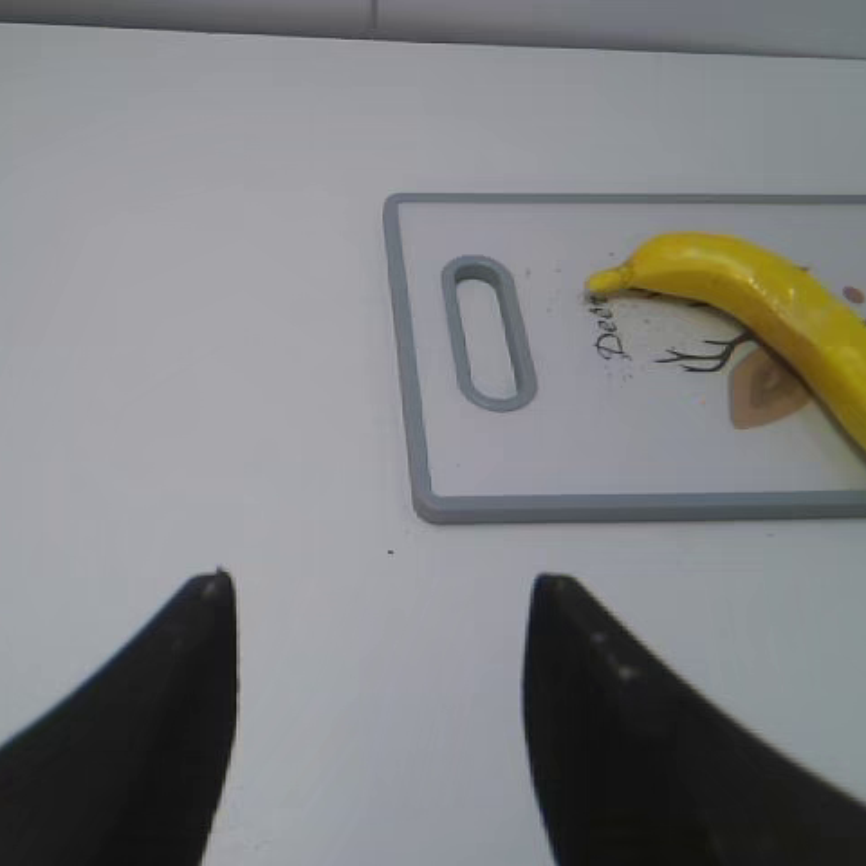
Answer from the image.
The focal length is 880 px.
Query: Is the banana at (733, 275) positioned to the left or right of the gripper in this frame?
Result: right
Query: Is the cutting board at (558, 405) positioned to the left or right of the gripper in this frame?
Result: right
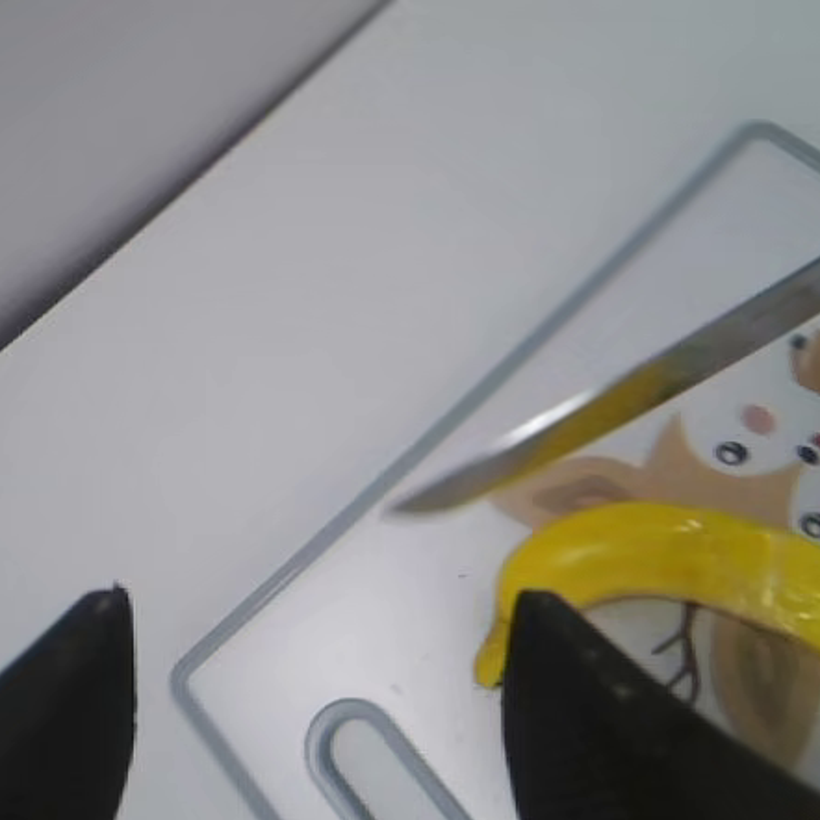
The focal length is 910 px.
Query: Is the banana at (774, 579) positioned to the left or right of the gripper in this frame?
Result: right
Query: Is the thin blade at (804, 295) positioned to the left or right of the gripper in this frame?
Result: right
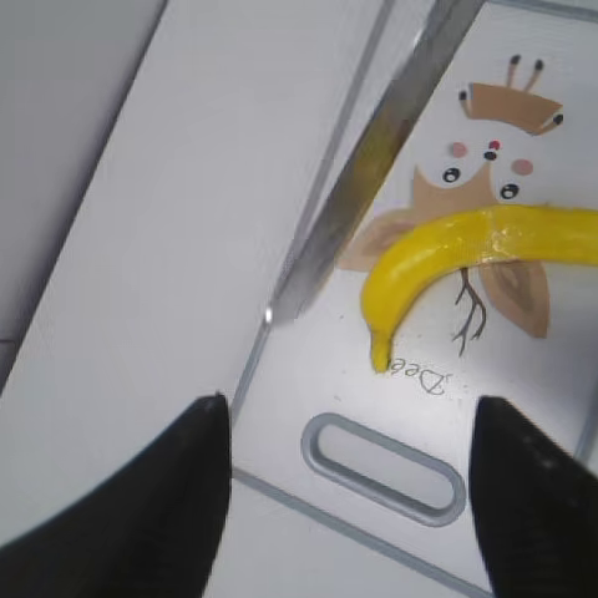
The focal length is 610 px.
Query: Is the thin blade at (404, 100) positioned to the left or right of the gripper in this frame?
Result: right
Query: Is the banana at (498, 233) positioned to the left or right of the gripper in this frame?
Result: right
